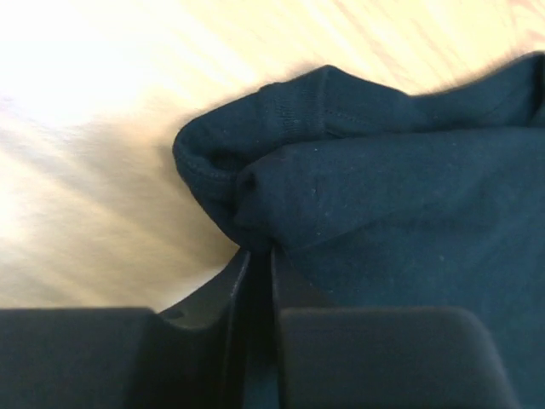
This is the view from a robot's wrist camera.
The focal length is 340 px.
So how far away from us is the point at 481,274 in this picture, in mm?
The depth is 198 mm.
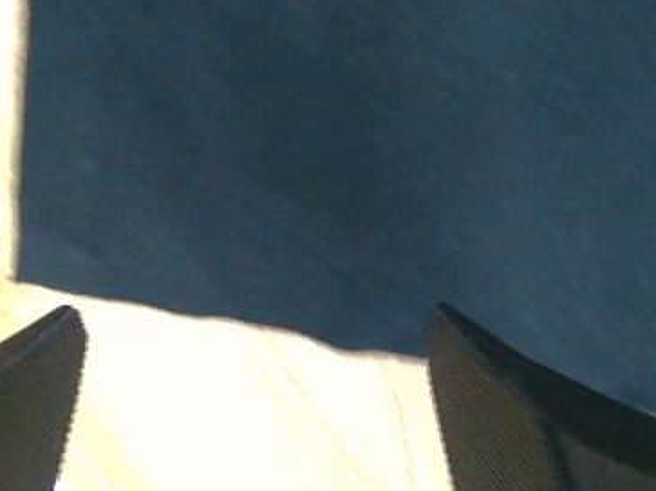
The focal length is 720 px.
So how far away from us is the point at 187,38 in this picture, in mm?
The depth is 173 mm.
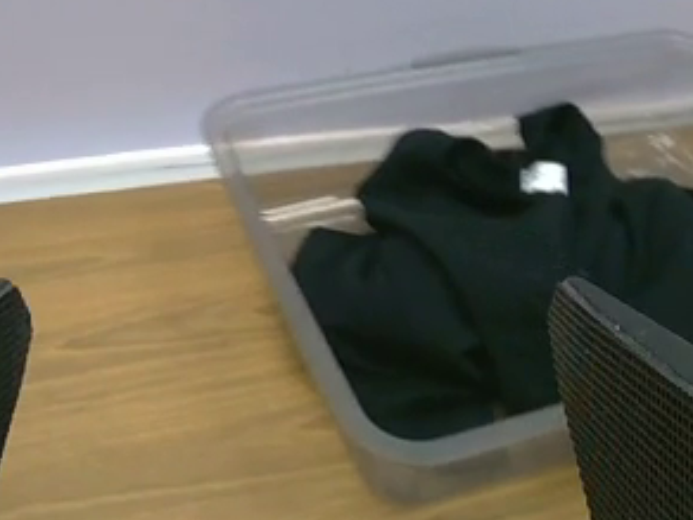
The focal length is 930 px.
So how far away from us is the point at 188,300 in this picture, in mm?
The depth is 595 mm.
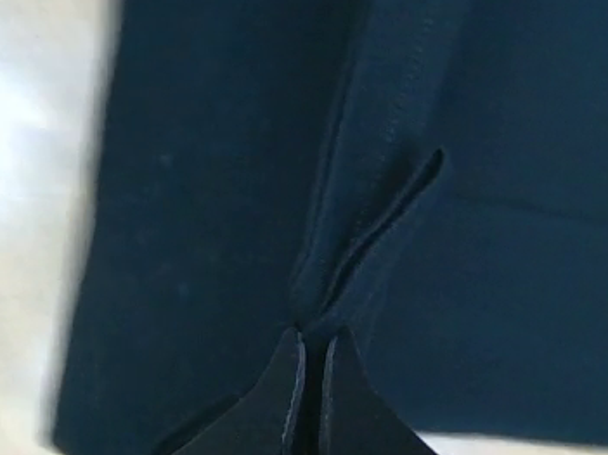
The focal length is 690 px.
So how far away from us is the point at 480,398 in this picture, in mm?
The depth is 249 mm.
